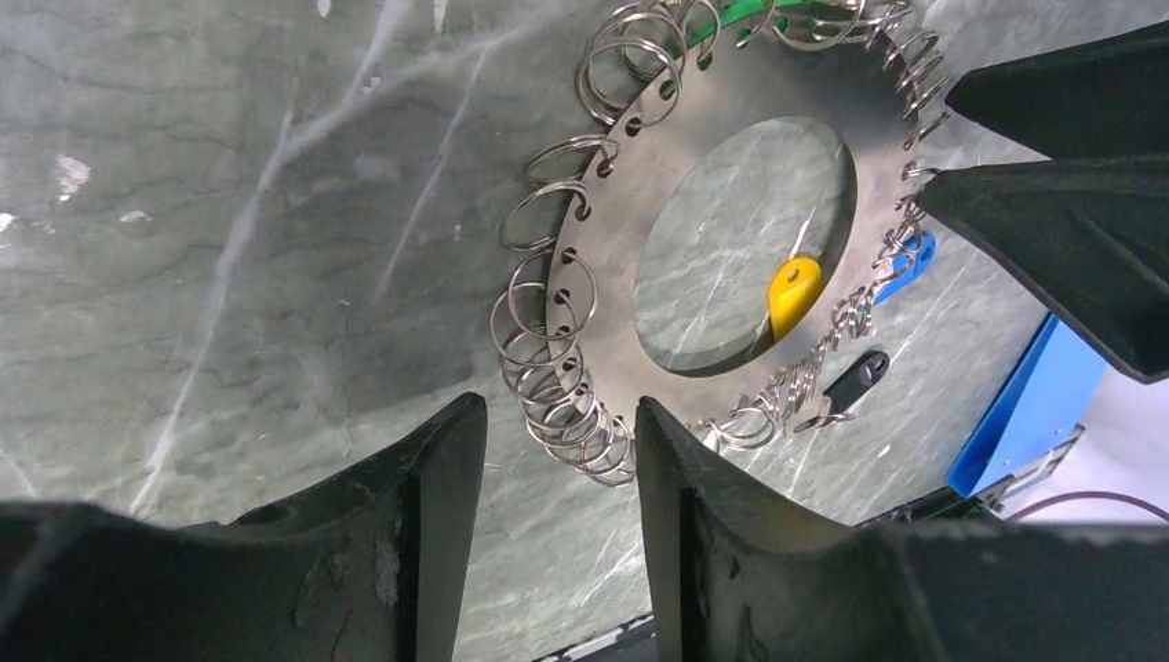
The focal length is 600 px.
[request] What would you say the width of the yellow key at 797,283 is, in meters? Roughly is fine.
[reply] ~0.03 meters
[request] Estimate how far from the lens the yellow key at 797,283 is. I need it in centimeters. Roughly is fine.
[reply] ~21 centimeters
